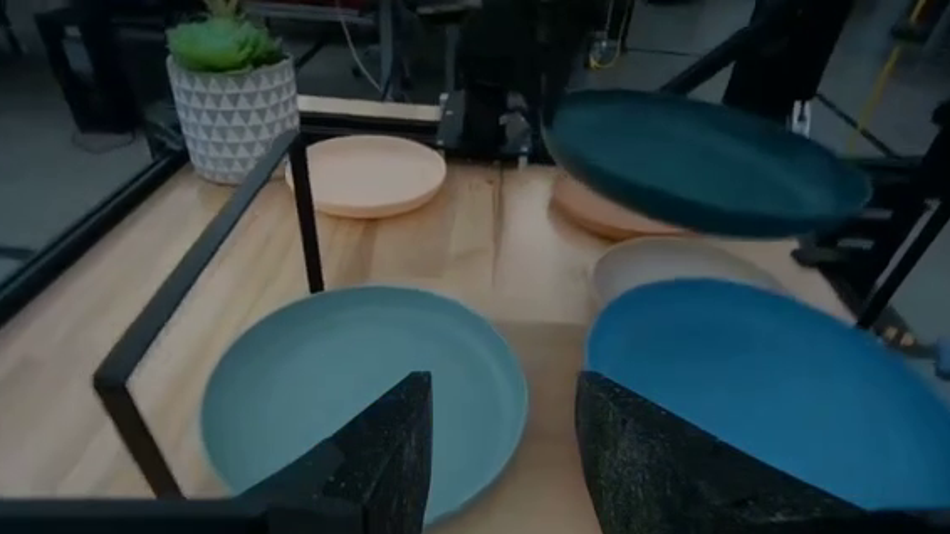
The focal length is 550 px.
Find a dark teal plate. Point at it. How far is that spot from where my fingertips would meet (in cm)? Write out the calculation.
Where the fingertips would meet: at (514, 402), depth ≈ 11.0 cm
Dark teal plate: at (689, 160), depth ≈ 34.7 cm
Ahead = object depth − fingertip depth = 34.7 − 11.0 = 23.7 cm
Right of the fingertips ≈ 13.4 cm
Down from the fingertips ≈ -11.3 cm
Straight-line distance = √(ahead² + right² + down²) = √(23.7² + 13.4² + (-11.3)²) = 29.5 cm
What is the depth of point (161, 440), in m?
0.346
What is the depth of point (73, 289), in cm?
45.8
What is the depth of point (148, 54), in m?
2.422
